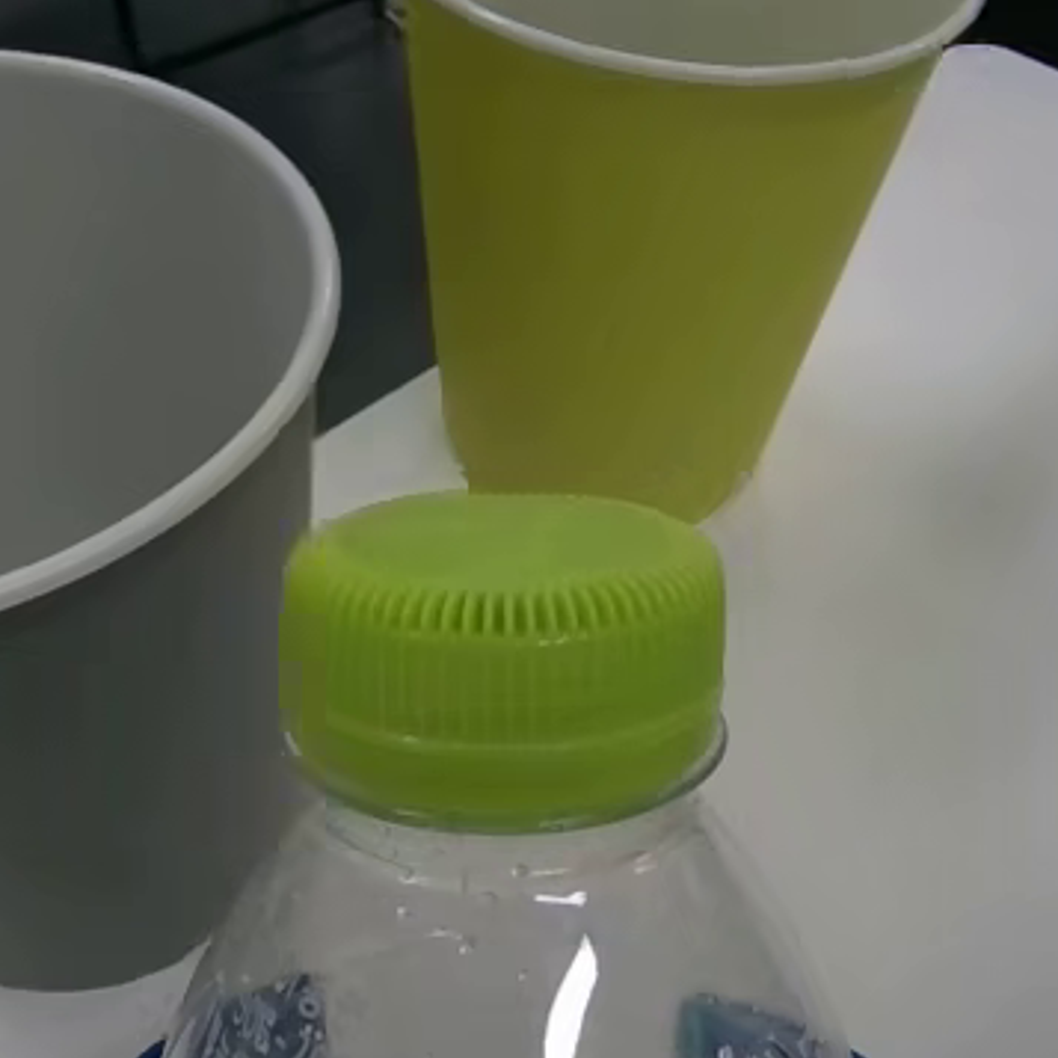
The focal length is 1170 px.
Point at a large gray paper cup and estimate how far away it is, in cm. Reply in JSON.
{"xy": [57, 401], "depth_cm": 39.4}
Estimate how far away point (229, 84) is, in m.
2.041
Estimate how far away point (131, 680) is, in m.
0.255
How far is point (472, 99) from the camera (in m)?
0.376
